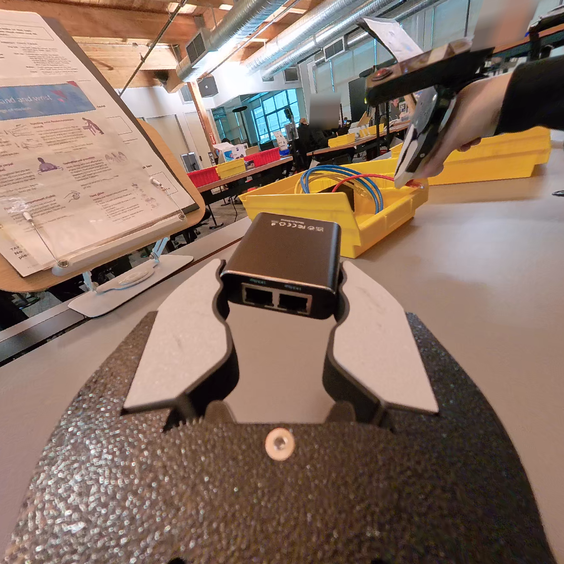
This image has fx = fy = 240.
Distance from camera: which is greater, the boxy black metal switch near (287, 253) or the spot at pixel (97, 62)? Use a full sentence.
Measured from the camera, the farther of the boxy black metal switch near (287, 253) and the spot at pixel (97, 62) is the spot at pixel (97, 62).

What's the camera depth reading for the spot at pixel (555, 286)? Use a full sentence.
Relative to the camera, the spot at pixel (555, 286) sits at a depth of 22.1 cm.

Estimate the true distance between the boxy black metal switch near (287, 253) and the spot at pixel (228, 1). Use a full sentence.
The distance from the boxy black metal switch near (287, 253) to the spot at pixel (228, 1) is 612.6 cm.

what depth is the spot at pixel (51, 411) at
Use a full sentence.
The photo places the spot at pixel (51, 411) at a depth of 24.2 cm.

depth of the spot at pixel (265, 325)
Use a full sentence.
The depth of the spot at pixel (265, 325) is 27.8 cm.

how far away is the spot at pixel (257, 483) from the camera in this shot
Use a full sentence.
The spot at pixel (257, 483) appears at a camera distance of 4.4 cm.

